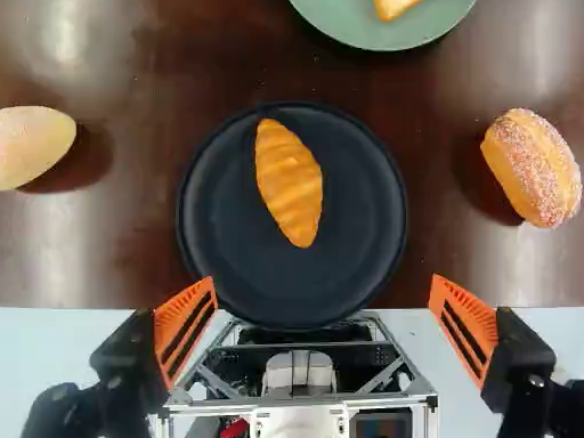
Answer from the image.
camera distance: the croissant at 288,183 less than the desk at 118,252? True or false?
true
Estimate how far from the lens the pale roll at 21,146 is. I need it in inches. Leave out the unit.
11.7
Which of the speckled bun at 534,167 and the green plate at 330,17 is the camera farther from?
green plate
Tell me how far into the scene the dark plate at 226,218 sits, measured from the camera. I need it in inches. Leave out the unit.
12.8
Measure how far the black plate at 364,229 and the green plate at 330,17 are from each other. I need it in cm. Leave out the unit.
25.0
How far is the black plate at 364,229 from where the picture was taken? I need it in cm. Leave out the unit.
31.4
